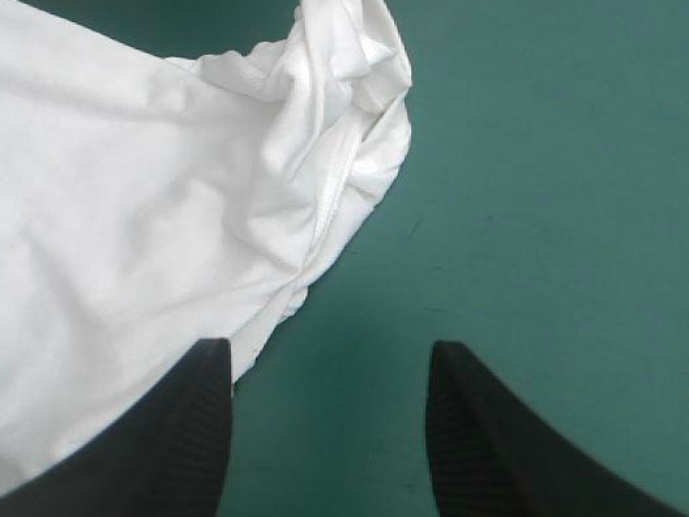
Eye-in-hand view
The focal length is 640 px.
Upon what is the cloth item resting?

The cloth item is resting on a dark green surface.

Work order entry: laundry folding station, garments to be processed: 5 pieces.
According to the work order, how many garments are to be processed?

The work order specifies 5 pieces.

how far away is pixel <677, 340> from the camera in this shot
A rough figure will do.

34 cm

Could you estimate how far pixel <552, 35> is from the camera? A rough figure will do.

35 cm

Depth estimate for the T-shirt at pixel <343, 51>, please. A rough figure will do.

31 cm

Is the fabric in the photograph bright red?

No, the fabric is white.

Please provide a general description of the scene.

A crumpled piece of white fabric lies on a plain dark green surface, occupying the left side of the view. Two black gripper fingers extend into the frame from the bottom edge.

